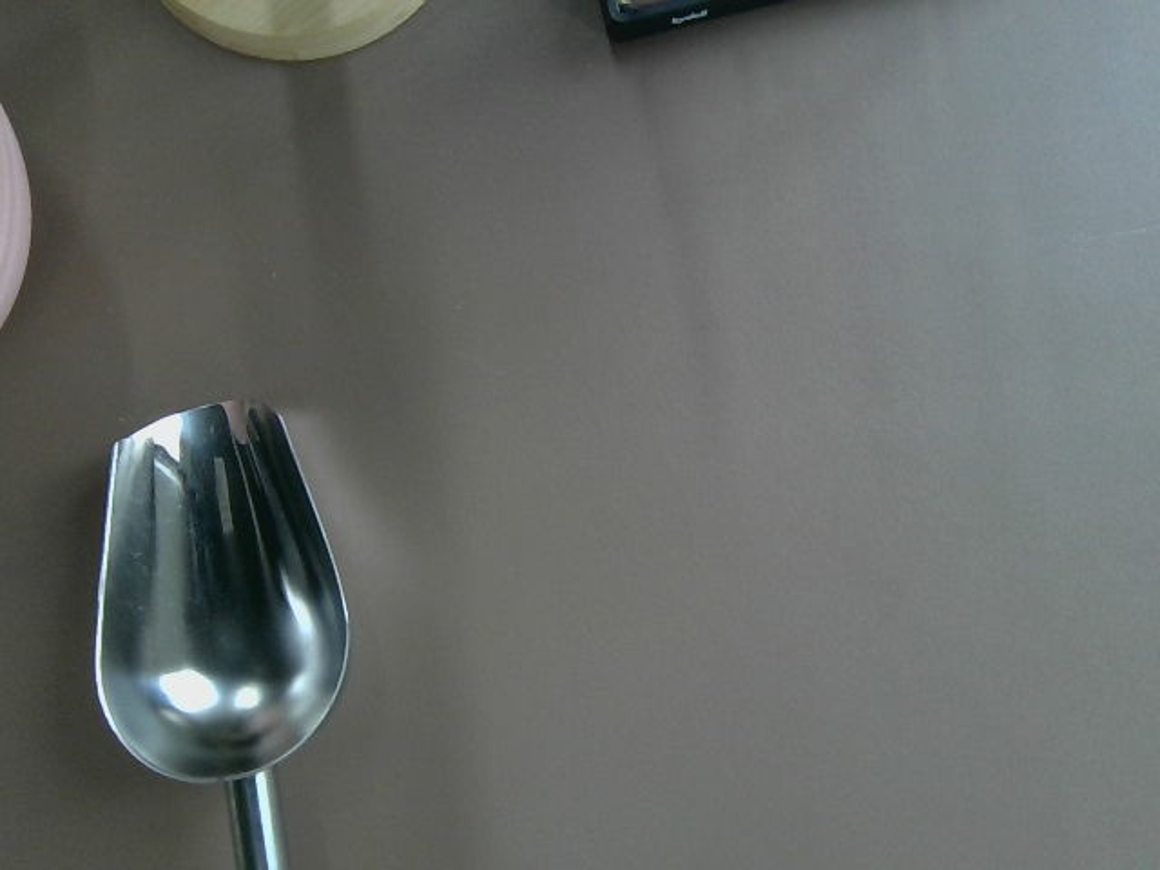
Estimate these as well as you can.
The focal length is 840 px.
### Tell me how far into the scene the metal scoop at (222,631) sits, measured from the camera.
32.8 centimeters or so.

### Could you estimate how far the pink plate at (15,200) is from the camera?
Estimated at 30.5 centimeters.

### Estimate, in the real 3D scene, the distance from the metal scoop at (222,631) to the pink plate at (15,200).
It's about 17.7 centimeters.

